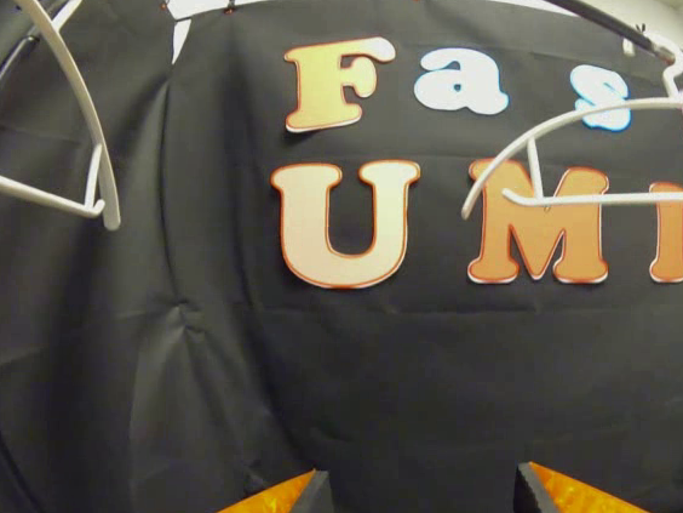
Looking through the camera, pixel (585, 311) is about 687 mm away.
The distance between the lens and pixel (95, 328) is 641 mm.
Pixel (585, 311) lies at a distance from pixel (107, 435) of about 1028 mm.
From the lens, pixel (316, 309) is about 813 mm away.
